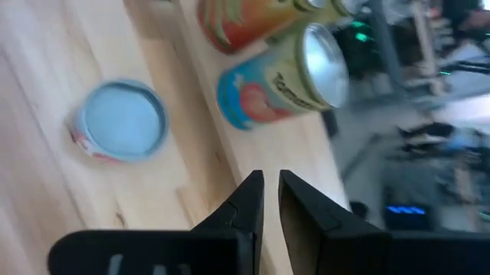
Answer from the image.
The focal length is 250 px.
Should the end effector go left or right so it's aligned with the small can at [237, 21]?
Left.
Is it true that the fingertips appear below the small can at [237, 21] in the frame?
Yes.
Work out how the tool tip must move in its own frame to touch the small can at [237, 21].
Left 0.020 m, up 0.076 m, forward 0.141 m.
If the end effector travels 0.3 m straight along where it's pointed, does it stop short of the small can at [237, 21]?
No.
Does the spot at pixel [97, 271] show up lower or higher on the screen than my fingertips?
Lower.
